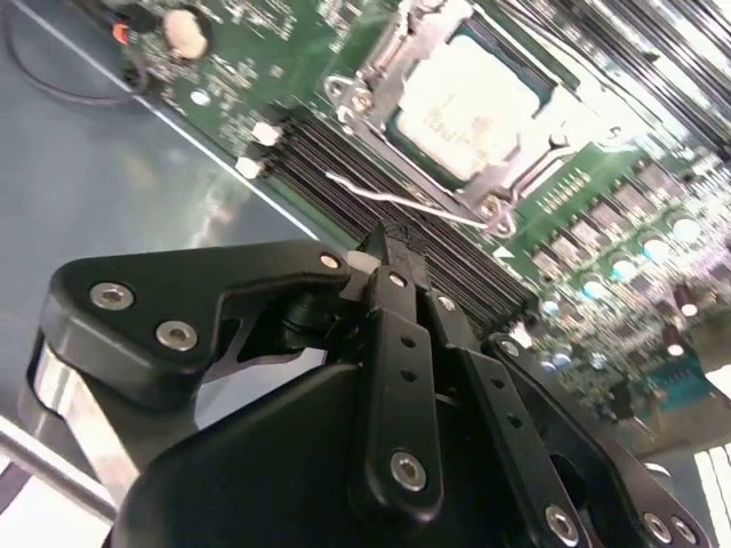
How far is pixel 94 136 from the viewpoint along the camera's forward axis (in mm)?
190

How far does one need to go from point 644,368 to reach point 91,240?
246 mm

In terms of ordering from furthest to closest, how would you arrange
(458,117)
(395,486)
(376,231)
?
(458,117) → (376,231) → (395,486)

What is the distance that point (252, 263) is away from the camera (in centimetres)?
9.4

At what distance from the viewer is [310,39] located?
0.596 ft

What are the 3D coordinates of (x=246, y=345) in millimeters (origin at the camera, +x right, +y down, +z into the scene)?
(-26, 16, 101)

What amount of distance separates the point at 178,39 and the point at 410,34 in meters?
0.103

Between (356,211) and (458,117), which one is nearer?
(458,117)

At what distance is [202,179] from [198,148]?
2.1 cm

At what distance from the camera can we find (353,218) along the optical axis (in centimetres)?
22.1

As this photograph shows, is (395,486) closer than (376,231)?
Yes

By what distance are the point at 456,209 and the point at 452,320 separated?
0.307 ft

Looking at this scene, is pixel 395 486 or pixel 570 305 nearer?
pixel 395 486

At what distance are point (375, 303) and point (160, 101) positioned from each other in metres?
0.180

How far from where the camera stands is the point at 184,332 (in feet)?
0.231

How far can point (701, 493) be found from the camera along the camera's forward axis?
17.4 centimetres

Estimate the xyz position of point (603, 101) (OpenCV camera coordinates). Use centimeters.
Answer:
(8.4, -6.0, 15.8)

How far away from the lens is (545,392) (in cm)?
10.6

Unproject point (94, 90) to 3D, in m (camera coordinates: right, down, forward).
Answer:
(-0.123, -0.083, 0.206)

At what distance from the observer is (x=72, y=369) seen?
0.067 metres

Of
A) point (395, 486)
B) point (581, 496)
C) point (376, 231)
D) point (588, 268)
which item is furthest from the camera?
point (588, 268)

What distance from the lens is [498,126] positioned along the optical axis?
0.553 feet
